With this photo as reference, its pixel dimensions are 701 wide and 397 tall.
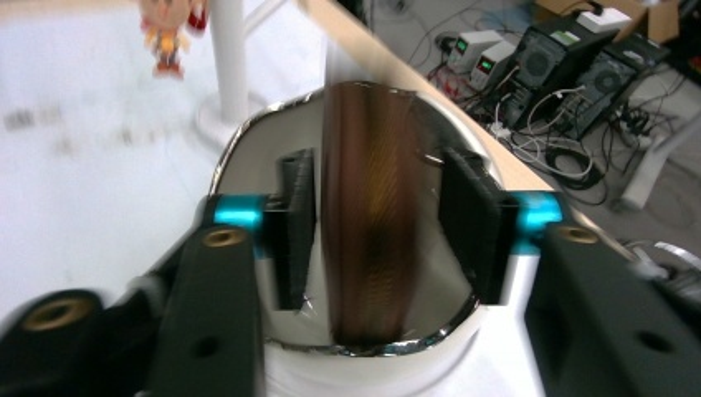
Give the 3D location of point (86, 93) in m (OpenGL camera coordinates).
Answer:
(-0.206, 0.082, -0.279)

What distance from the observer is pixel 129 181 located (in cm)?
23.8

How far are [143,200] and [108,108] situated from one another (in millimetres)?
98

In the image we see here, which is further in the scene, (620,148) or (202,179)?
(620,148)

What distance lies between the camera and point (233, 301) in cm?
5.8

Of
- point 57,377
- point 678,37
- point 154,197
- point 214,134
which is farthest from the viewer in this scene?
point 678,37

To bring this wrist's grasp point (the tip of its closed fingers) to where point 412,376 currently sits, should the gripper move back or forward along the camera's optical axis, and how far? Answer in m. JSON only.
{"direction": "forward", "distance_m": 0.070}

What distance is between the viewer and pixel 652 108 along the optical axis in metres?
1.628

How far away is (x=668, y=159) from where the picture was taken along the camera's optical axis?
1455mm

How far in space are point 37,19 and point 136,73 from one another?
0.387ft

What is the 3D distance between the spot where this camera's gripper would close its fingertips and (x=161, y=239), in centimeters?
16.3

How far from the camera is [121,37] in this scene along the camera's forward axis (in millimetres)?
329

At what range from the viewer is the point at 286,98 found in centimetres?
31.6

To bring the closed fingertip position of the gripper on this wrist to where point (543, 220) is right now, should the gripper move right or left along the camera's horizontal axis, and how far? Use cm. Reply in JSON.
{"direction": "right", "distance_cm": 3.5}

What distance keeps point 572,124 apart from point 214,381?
163.3 centimetres

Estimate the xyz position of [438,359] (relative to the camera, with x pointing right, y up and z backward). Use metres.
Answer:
(0.047, -0.085, -0.188)

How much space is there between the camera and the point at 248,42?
35.9cm

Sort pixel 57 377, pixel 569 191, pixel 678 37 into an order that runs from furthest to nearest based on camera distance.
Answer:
pixel 678 37 > pixel 569 191 > pixel 57 377

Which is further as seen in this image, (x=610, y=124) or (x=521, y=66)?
(x=610, y=124)

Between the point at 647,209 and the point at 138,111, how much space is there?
5.117 ft

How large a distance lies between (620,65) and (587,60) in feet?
0.338

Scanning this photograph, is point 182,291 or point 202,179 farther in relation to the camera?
point 202,179

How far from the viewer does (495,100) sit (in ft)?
4.466

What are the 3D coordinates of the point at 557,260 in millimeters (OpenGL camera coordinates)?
(38, -11, -66)

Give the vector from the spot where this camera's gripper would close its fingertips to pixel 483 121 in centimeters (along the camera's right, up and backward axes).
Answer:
(50.8, 30.2, -127.7)

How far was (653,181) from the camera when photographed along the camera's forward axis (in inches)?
48.64

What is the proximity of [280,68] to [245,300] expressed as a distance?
12.57 inches
